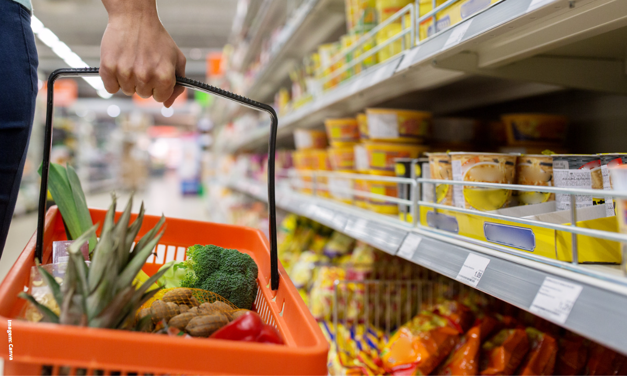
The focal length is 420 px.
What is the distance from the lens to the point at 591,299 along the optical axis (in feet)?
1.78

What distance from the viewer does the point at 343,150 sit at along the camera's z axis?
176 cm

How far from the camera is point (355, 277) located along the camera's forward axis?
162 cm

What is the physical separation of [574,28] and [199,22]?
37.9 feet

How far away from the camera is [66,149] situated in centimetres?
798

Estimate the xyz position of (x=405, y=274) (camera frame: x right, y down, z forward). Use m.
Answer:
(0.36, 0.34, 1.62)

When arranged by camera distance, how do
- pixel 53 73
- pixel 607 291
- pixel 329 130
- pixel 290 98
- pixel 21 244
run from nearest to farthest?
pixel 607 291
pixel 53 73
pixel 329 130
pixel 290 98
pixel 21 244

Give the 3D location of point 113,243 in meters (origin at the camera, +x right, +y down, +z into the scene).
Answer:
(-0.30, 0.08, 0.62)

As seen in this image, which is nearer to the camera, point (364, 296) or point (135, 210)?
point (364, 296)

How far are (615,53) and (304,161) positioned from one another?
4.69ft

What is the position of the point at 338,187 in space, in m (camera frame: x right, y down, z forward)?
(0.11, 0.00, 1.74)

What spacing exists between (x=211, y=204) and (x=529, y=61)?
680 centimetres

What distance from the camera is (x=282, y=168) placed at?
279cm

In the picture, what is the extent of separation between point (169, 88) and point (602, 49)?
3.36ft

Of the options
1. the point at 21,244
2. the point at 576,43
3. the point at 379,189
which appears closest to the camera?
the point at 576,43

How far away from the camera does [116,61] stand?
0.73 meters

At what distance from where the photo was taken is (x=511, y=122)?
128 cm

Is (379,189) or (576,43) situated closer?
(576,43)

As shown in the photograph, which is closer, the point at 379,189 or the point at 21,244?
the point at 379,189

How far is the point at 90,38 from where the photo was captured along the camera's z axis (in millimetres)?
12664

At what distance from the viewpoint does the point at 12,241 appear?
4434 millimetres

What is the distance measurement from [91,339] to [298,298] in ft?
1.07

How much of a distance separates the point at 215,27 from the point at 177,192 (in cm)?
528
